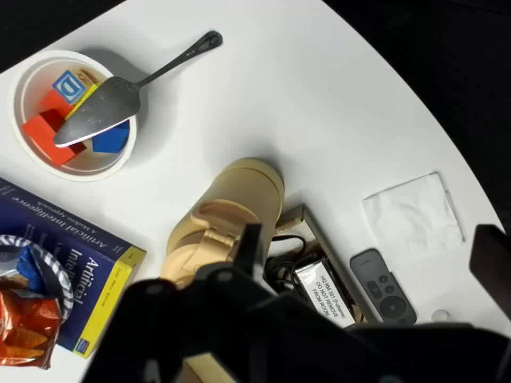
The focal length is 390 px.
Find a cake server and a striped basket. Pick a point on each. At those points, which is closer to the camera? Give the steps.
Cake server: pixel (109, 103), depth ≈ 44.2 cm
Striped basket: pixel (62, 276), depth ≈ 50.9 cm
Depths: 44.2 < 50.9
Closer: cake server
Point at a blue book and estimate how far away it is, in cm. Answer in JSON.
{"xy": [88, 255], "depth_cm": 53.4}
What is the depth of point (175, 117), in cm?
50.9
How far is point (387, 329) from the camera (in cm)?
9.7
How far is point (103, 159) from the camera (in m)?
0.501
